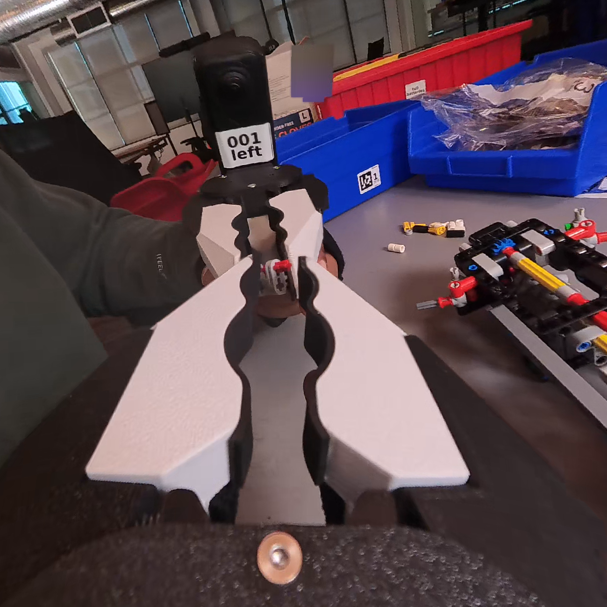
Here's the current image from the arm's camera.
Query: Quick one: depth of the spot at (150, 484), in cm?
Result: 6.2 cm
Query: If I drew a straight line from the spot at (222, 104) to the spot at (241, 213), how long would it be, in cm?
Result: 8.3 cm
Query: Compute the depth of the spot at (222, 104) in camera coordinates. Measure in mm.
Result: 241 mm
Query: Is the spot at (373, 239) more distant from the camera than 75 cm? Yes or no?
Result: no
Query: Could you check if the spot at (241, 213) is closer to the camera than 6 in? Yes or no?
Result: no
